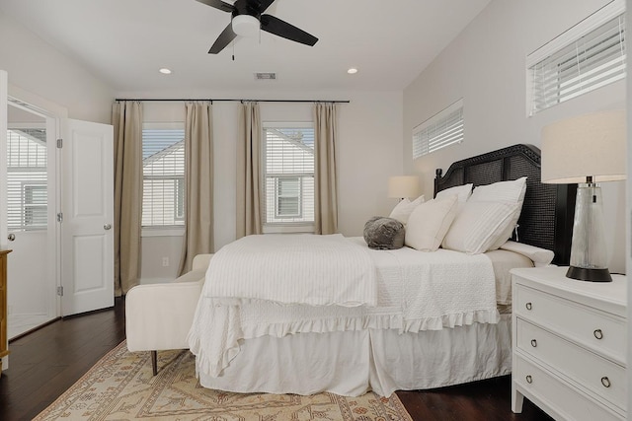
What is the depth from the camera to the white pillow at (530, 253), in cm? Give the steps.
Edge pixels: (500, 247), (552, 261)
Real span across the line of sight ≈ 31.8 cm
Span in the image = √((552 − 500)² + (261 − 247)²) = 54 px
Focal length ≈ 300 px
Depth = focal length × real span / span in the image = 300 × 31.8 / 54 = 176.7 cm
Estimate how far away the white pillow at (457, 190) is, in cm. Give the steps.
Edge pixels: (434, 197), (472, 190)
Real span across the line of sight ≈ 32.5 cm
Span in the image = √((472 − 434)² + (197 − 190)²) = 39 px
Depth = focal length × real span / span in the image = 300 × 32.5 / 39 = 250.0 cm
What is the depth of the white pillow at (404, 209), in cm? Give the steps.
Edge pixels: (423, 195), (401, 222)
Real span across the line of sight ≈ 32.4 cm
Span in the image = √((423 − 401)² + (222 − 195)²) = 35 px
Depth = focal length × real span / span in the image = 300 × 32.4 / 35 = 277.7 cm
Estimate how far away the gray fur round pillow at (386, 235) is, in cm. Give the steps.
Edge pixels: (363, 233), (405, 233)
Real span across the line of sight ≈ 29.8 cm
Span in the image = 405 − 363 = 42 px
Depth = focal length × real span / span in the image = 300 × 29.8 / 42 = 212.9 cm
